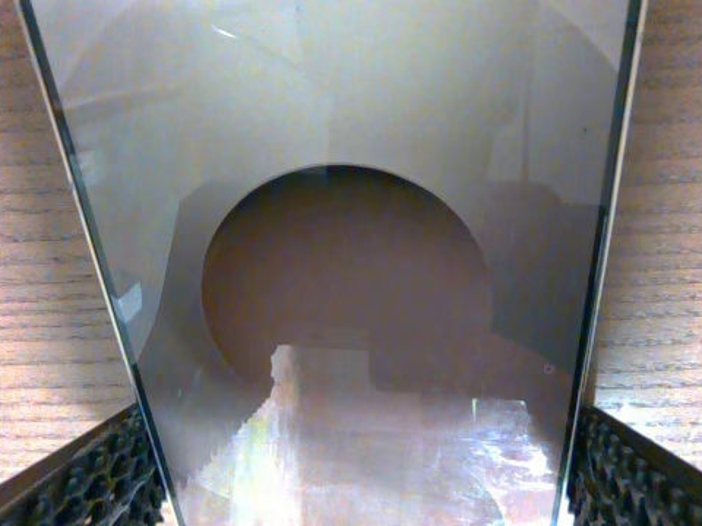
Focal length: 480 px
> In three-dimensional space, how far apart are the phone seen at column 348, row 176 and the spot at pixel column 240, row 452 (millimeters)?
55
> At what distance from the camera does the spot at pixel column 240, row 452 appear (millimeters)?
88
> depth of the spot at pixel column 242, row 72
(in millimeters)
64
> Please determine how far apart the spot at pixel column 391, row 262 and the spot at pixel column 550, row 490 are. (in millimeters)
57
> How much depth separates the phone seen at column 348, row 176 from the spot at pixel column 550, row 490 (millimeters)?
21
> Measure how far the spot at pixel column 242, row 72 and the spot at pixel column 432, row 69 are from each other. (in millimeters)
25
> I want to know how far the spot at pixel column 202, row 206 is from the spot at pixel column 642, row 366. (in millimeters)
82
